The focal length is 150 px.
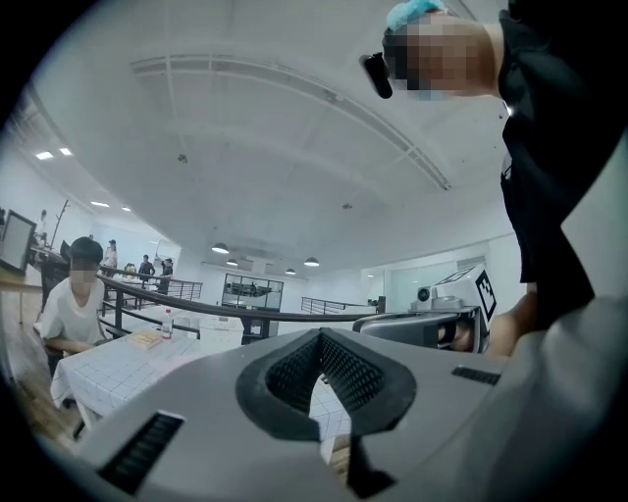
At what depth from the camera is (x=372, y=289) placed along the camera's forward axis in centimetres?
531.7

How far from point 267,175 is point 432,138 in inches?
124.67

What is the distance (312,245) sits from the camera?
6533mm

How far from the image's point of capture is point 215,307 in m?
1.05

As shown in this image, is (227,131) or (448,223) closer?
(227,131)

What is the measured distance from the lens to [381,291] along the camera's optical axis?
5.29 metres

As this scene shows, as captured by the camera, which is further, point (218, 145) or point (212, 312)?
point (218, 145)

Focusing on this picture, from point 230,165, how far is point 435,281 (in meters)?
6.35

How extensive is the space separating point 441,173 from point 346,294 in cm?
458.5

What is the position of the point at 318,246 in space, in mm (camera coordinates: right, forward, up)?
(162, 6570, 272)

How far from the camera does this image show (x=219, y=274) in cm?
663.7

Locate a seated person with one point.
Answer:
(73, 304)

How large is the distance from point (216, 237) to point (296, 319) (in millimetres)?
6478

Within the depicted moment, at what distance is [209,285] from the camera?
6343 millimetres

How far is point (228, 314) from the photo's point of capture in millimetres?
1067

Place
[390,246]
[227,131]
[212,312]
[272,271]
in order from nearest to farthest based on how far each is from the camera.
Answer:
1. [212,312]
2. [227,131]
3. [390,246]
4. [272,271]

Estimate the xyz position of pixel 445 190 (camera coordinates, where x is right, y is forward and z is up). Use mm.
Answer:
(2756, 2375, 1308)

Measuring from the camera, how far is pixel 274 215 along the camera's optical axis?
460.1 centimetres
